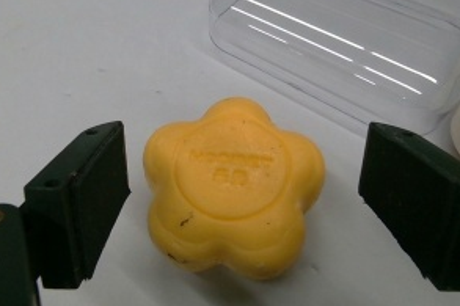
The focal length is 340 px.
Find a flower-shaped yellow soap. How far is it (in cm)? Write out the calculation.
Pixel: (236, 170)
Endpoints: (146, 175), (316, 196)
Apparent size = √((316 − 146)² + (196 − 175)²) = 171 px
Physical size ≈ 5.8 cm
Distance from the camera = focal length × physical size ÷ apparent size = 340 × 5.8 ÷ 171 = 11.5 cm
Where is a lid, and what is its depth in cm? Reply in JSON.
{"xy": [350, 30], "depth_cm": 19.4}
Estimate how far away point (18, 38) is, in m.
0.202
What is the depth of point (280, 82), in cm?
17.4
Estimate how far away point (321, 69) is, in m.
0.178
